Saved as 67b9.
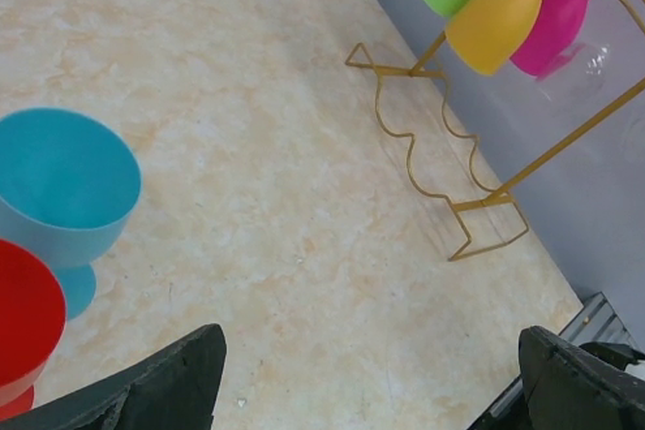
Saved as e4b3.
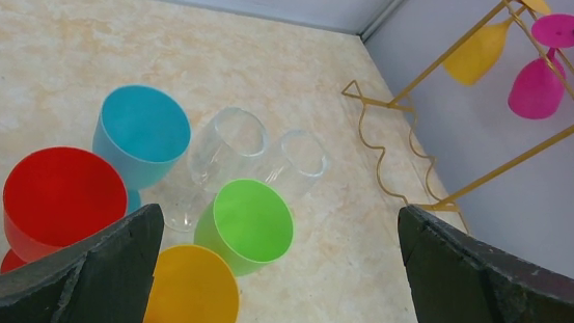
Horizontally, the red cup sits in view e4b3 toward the left.
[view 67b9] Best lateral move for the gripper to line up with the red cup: left.
